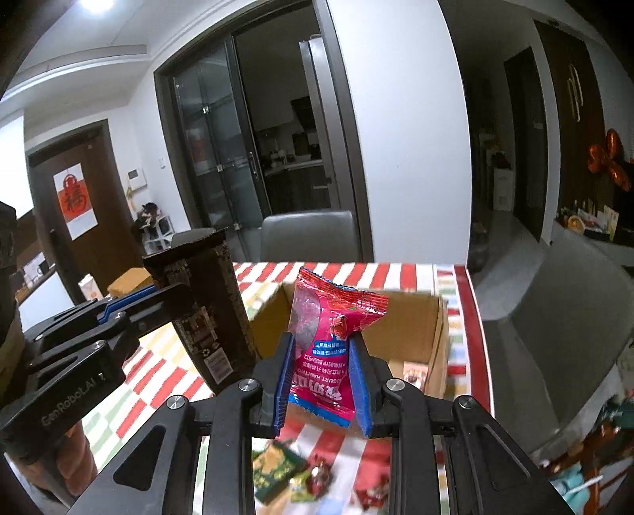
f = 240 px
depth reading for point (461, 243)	1.24 m
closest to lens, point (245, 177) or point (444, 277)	Point (444, 277)
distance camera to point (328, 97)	1.18 m
